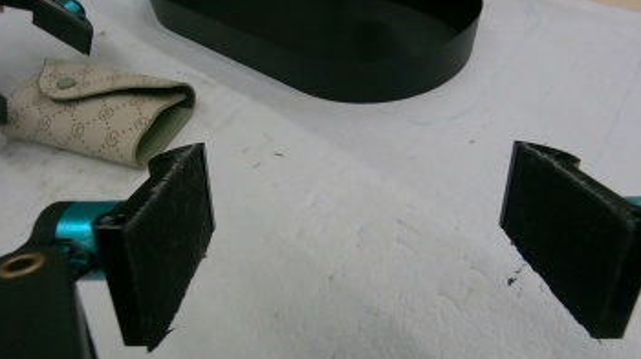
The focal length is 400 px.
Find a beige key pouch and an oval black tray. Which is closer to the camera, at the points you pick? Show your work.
Beige key pouch: pixel (97, 110), depth: about 22.1 cm
Oval black tray: pixel (356, 33), depth: about 29.8 cm
Compare the depths: 22.1 < 29.8
Closer to the camera: beige key pouch
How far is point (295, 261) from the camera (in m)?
0.177
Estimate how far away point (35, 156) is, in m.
0.238
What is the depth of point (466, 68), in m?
0.263
